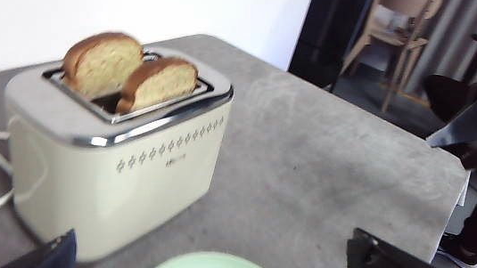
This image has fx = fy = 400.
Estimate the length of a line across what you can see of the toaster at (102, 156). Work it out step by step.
Actual span ≈ 24.9 cm
Opposite edges: (13, 173), (223, 134)
Apparent span = √((223 − 13)² + (173 − 134)²) = 214 px
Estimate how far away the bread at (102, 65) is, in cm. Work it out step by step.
Actual span ≈ 6.2 cm
Opposite edges: (93, 36), (111, 92)
Apparent span = √((111 − 93)² + (92 − 36)²) = 59 px
Depth = focal length × actual span / apparent span = 400 × 6.2 / 59 = 42.0 cm
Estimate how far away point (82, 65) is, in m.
0.43
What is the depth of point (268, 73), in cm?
104.9
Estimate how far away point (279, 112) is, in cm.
88.3
